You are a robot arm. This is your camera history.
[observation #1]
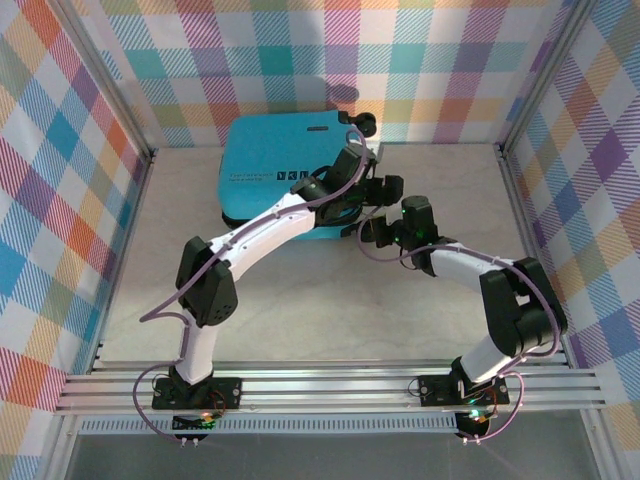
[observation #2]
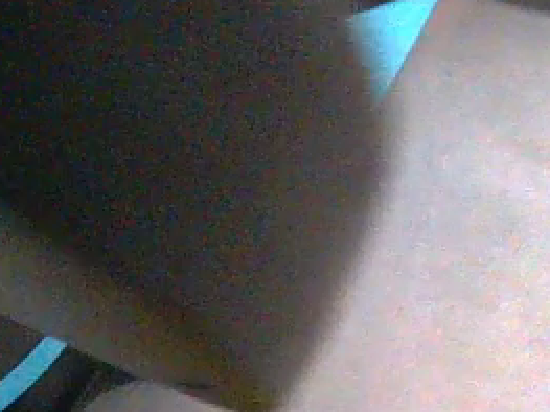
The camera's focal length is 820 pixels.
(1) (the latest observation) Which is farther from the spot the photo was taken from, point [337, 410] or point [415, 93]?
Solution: point [415, 93]
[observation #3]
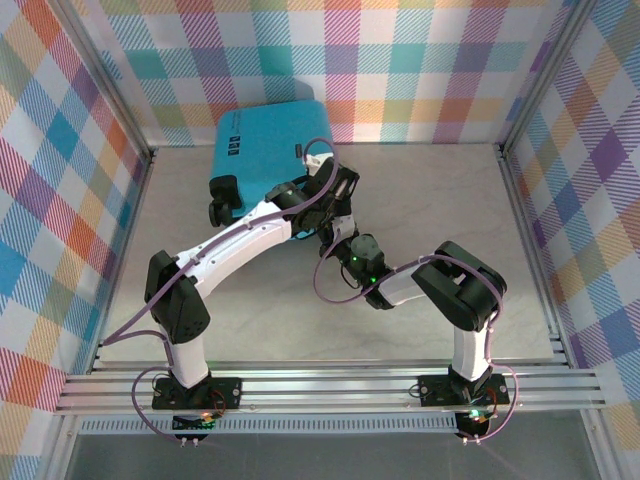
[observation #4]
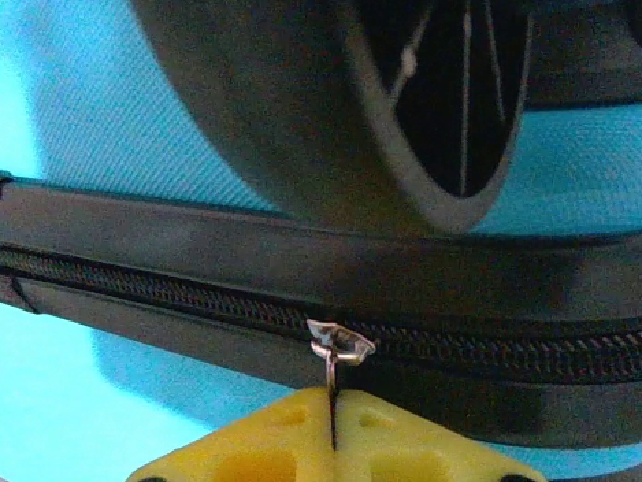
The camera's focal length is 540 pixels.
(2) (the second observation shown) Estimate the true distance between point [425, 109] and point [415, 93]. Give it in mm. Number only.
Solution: 8
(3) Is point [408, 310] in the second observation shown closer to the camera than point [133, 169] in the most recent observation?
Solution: No
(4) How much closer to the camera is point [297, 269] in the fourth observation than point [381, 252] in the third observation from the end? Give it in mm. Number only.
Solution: 151
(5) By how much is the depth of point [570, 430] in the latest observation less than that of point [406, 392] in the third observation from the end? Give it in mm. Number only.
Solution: 126
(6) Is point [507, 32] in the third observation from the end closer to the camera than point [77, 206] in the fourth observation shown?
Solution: No
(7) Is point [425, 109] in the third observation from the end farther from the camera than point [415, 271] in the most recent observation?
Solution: Yes
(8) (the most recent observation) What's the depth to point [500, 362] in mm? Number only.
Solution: 88
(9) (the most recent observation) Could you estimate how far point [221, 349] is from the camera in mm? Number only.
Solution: 112
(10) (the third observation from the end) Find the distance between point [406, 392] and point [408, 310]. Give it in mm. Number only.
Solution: 25
